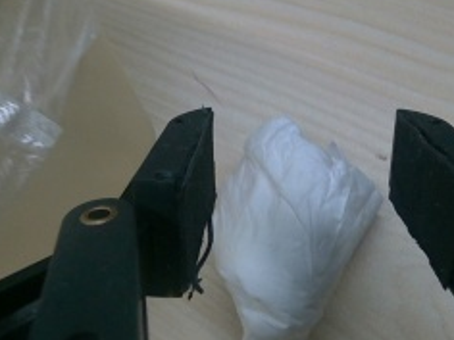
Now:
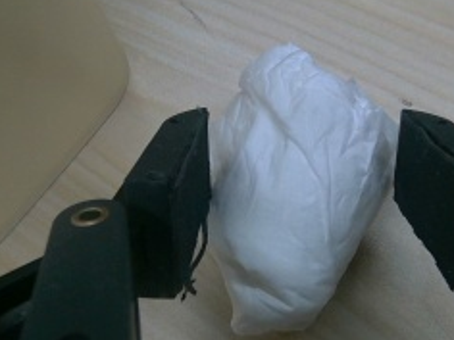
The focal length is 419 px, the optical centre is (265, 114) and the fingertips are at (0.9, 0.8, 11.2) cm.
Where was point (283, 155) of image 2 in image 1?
[277, 210]
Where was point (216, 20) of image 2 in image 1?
[224, 91]
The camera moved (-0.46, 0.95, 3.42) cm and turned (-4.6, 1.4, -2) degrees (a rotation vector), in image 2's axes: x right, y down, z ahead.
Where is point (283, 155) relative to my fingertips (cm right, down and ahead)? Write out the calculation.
Same point in image 1: (277, 210)
Lens distortion: small
With the camera's turn undone = (277, 210) rotated by (4.6, -1.4, 2) degrees = (264, 175)
Shift in y = 175 - 155 = 20 px
Pixels from centre = 175 - 114 = 61 px
Depth = (focal length * move down - pixels from centre * move ahead) / shift = (419 * 0.95 - 61 * 3.42) / 20 = (398.05 - 208.62) / 20 = 189.43 / 20 = 9.5 cm
Right of the camera = (x - centre x) * depth / focal length = (283 - 265) * 9.5 / 419 = 0.4 cm
Down from the camera = (y - centre y) * depth / focal length = (155 - 114) * 9.5 / 419 = 0.9 cm
From the fingertips = (right, down, depth) - fingertips = (0.4, 0.9, 9.5) - (0.9, 0.8, 11.2) = (-0.5, 0.1, -1.7) cm
If I closed now, would that point be between the fingertips? yes
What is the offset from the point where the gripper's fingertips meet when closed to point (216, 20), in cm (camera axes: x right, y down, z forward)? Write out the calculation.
Same point in image 1: (224, 91)
Lens distortion: small
With the camera's turn undone = (224, 91) rotated by (4.6, -1.4, 2) degrees = (215, 55)
Shift in y = 55 - 20 = 35 px
Pixels from centre = 55 - 114 = -59 px
Depth = (focal length * move down - pixels from centre * move ahead) / shift = (419 * 0.95 - (-59) * 3.42) / 35 = (398.05 - (-201.78)) / 35 = 599.83 / 35 = 17.1 cm
Right of the camera = (x - centre x) * depth / focal length = (216 - 265) * 17.1 / 419 = -2.0 cm
Down from the camera = (y - centre y) * depth / focal length = (20 - 114) * 17.1 / 419 = -3.8 cm
From the fingertips = (right, down, depth) - fingertips = (-2.0, -3.8, 17.1) - (0.9, 0.8, 11.2) = (-2.9, -4.6, 5.9) cm
If I closed now, would that point be between the fingertips? no
